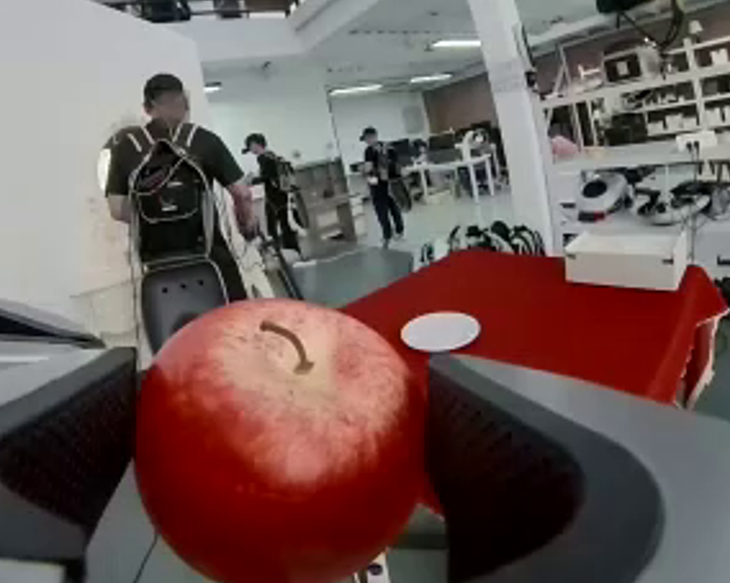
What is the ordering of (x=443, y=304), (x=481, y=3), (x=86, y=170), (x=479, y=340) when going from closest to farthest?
1. (x=479, y=340)
2. (x=443, y=304)
3. (x=86, y=170)
4. (x=481, y=3)

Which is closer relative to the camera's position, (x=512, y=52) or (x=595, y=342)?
(x=595, y=342)

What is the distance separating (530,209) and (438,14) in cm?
318.2

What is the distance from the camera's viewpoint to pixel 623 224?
90.06 inches

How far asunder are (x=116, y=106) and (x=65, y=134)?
34.1 centimetres

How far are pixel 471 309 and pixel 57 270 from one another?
80.28 inches

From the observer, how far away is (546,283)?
939 mm

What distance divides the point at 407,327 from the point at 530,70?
226.0cm

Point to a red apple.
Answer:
(281, 445)

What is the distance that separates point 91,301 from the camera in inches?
66.02

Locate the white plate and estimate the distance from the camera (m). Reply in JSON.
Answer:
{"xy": [440, 332], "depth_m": 0.828}

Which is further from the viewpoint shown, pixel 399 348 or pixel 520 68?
pixel 520 68

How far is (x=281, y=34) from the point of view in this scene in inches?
142.80

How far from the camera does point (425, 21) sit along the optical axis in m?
4.330

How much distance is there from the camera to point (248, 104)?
4748mm

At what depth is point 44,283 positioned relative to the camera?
1.692 meters

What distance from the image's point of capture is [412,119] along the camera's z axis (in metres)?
6.450

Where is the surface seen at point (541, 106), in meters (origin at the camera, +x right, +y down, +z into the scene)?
(1.220, -1.146, 2.349)

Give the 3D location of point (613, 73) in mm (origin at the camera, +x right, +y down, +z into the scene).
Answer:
(1628, -1233, 2058)
